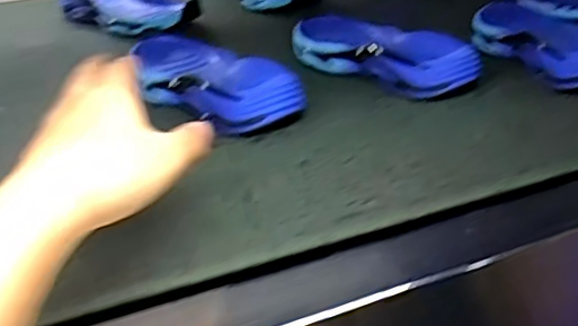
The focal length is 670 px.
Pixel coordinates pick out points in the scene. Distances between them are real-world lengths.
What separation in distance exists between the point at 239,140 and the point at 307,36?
19.2 centimetres

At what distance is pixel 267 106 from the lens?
0.480m

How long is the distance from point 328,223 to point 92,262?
0.130 meters

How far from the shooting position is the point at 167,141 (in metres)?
0.313

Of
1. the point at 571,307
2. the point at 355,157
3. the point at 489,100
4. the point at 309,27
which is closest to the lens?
the point at 355,157

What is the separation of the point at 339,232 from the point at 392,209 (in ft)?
0.133

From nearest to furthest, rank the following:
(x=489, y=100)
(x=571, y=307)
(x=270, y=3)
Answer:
(x=489, y=100), (x=270, y=3), (x=571, y=307)

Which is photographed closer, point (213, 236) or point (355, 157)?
point (213, 236)

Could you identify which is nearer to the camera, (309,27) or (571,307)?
(309,27)

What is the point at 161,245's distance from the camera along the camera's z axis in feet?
1.220

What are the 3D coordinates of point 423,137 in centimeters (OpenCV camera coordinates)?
(9.5, -1.8, 47.2)

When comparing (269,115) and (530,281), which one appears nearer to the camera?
(269,115)

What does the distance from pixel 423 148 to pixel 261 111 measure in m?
0.117

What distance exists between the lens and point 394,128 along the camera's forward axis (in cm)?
49.0

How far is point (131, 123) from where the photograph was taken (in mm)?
307

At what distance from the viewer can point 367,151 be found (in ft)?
1.496

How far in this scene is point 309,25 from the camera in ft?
2.134

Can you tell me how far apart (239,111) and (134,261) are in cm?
15.6

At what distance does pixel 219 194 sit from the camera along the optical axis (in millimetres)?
416

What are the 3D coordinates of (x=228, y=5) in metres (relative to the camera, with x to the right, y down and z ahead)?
(-0.077, -0.201, 0.849)

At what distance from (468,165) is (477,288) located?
0.492 meters

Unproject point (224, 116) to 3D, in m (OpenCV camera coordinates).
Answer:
(-0.047, -0.034, 0.489)

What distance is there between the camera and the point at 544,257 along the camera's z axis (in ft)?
2.912
